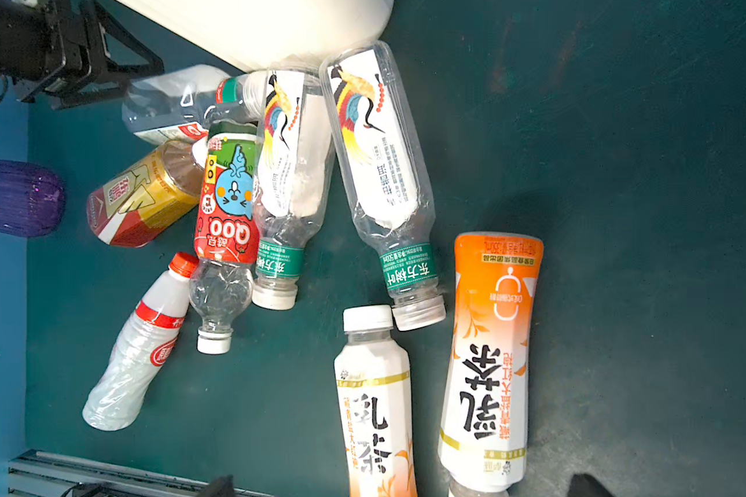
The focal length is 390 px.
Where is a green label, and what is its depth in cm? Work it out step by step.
Pixel: (408, 265)
Endpoints: (384, 273), (432, 258)
Apparent size = √((432 - 384)² + (273 - 258)²) = 50 px
Actual size ≈ 3.8 cm
Depth = focal length · actual size / apparent size = 390 · 3.8 / 50 = 29.6 cm
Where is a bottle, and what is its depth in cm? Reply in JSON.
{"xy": [149, 332], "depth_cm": 42.3}
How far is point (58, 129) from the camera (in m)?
0.61
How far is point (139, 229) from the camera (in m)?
0.44
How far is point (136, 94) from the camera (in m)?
0.42
